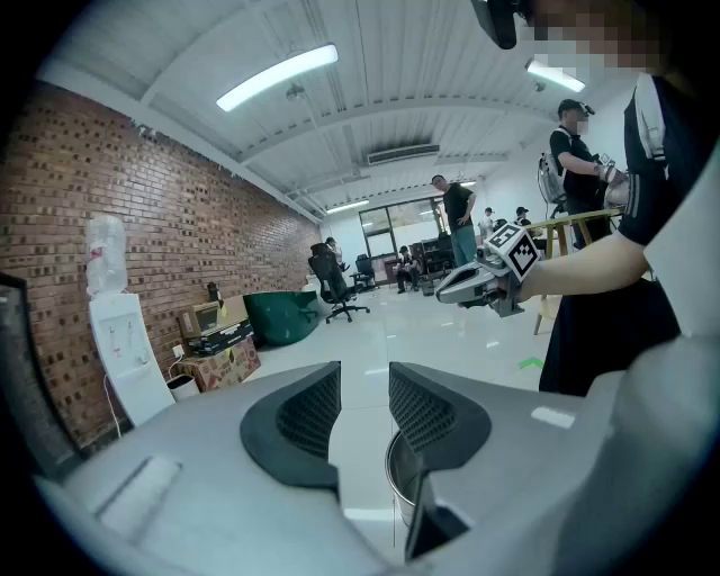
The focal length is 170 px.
Query: What distance is the spot at (258, 313) from the camera at? Tell me briefly.
Result: Along the camera's viewing axis, the spot at (258, 313) is 1.63 m out.
Query: Guess how far the spot at (357, 315) is from the lens. Tell me briefly.
Result: In camera coordinates, the spot at (357, 315) has a depth of 2.51 m.
Query: Distance between the spot at (294, 209) and the spot at (320, 214) please
Tell me briefly.
Result: Straight-line distance, the spot at (294, 209) to the spot at (320, 214): 1.03 m.
Query: From the camera, how far is the spot at (320, 214)? Tell me briefly.
Result: Measured from the camera, the spot at (320, 214) is 4.53 m away.
Query: how far is the spot at (284, 324) from the spot at (357, 315) in real life
Tell me briefly.
Result: Going straight from the spot at (357, 315) to the spot at (284, 324) covers 1.08 m.
Query: How much distance separates the camera from the spot at (495, 197)? Tell me briefly.
Result: The spot at (495, 197) is at a depth of 3.74 m.
